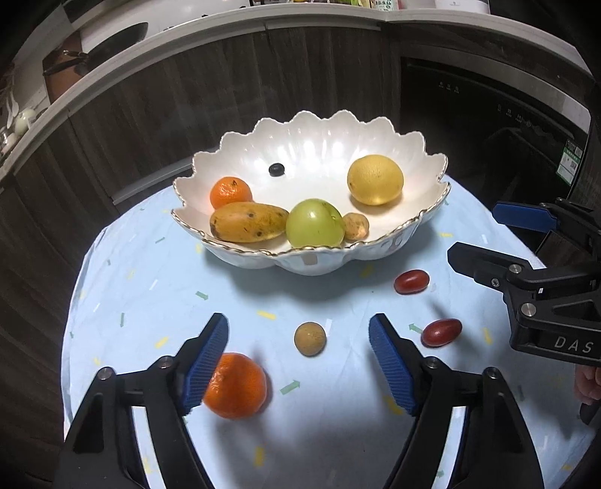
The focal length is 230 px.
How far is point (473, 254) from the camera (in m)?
0.10
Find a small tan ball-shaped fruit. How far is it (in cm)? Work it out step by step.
Position in the image: (310, 335)
Edges: (296, 347), (323, 329)
Size in the image = √((323 − 296)² + (347 − 329)²) = 32 px
Physical size ≈ 2.2 cm
Depth = focal length × physical size ÷ size in the image = 230 × 2.2 ÷ 32 = 15.8 cm
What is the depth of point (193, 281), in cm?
20.9
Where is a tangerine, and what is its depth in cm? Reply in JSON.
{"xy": [236, 391], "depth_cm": 11.4}
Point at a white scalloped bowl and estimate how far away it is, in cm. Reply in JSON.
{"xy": [316, 150], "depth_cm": 31.0}
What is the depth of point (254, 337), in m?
0.17
